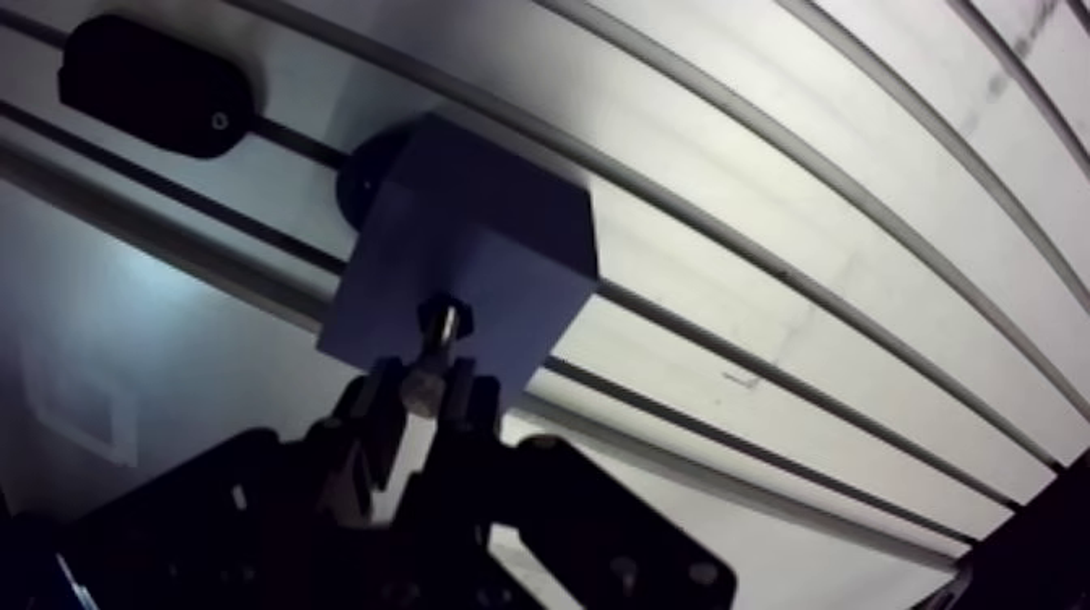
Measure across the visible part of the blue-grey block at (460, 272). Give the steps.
Physical size ≈ 7.4 cm
Endpoints: (362, 224), (567, 325)
Size in pixels = √((567 - 362)² + (325 - 224)²) = 229 px
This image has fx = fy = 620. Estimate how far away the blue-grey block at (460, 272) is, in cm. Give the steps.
Depth = focal length · physical size / size in pixels = 620 · 7.4 / 229 = 20.0 cm
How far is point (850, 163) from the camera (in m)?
0.237
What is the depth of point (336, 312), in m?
0.205
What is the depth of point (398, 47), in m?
0.217
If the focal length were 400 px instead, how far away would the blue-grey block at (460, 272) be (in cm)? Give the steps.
Depth = focal length · physical size / size in pixels = 400 · 7.4 / 229 = 12.9 cm
